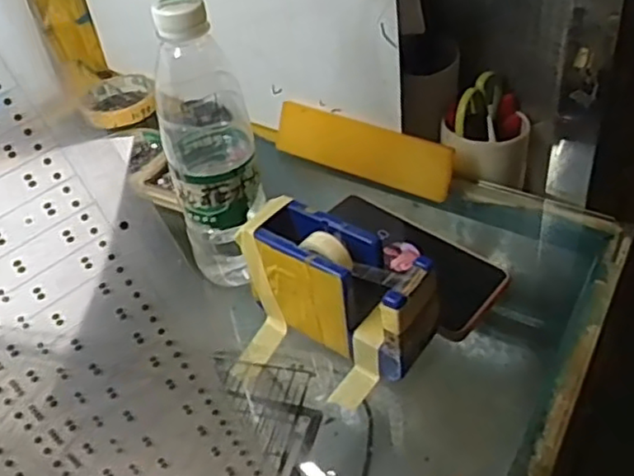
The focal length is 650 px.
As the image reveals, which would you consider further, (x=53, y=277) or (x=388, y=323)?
(x=388, y=323)

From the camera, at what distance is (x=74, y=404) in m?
0.239

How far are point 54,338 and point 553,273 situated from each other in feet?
1.687

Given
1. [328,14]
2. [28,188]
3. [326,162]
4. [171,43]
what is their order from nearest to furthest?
[28,188]
[171,43]
[328,14]
[326,162]

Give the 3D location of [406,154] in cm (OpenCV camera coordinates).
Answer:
(8.5, -7.9, 59.7)

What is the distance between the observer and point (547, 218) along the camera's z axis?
22.96 inches

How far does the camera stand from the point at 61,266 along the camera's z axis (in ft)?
0.753

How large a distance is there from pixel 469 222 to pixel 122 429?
46.2cm

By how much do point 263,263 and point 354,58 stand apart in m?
0.217

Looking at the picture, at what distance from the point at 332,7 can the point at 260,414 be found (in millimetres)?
331

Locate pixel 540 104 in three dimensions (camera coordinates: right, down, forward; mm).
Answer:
(220, -131, 610)

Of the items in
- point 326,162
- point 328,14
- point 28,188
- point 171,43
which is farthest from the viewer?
point 326,162

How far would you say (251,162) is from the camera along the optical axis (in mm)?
475

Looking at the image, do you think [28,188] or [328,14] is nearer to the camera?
[28,188]

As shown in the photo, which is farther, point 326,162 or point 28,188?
point 326,162

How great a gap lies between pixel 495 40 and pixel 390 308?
34.7 cm

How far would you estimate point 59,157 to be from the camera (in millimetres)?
223

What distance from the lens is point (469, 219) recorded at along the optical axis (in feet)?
2.100

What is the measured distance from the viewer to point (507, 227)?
620mm

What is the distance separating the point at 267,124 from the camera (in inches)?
27.61

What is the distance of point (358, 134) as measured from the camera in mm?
621

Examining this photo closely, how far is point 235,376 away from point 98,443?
0.756ft

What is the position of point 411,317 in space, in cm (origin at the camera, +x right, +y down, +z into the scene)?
(6.0, 4.7, 40.6)
